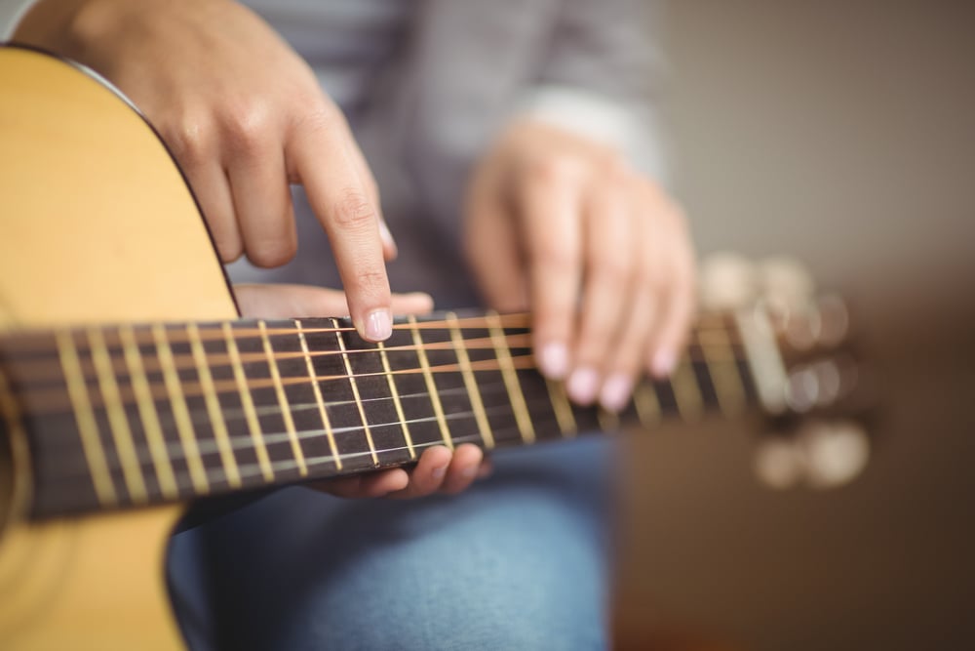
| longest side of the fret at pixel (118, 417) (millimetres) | 47 |
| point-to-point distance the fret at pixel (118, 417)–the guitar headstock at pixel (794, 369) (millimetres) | 358 |
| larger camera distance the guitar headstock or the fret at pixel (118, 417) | guitar headstock |
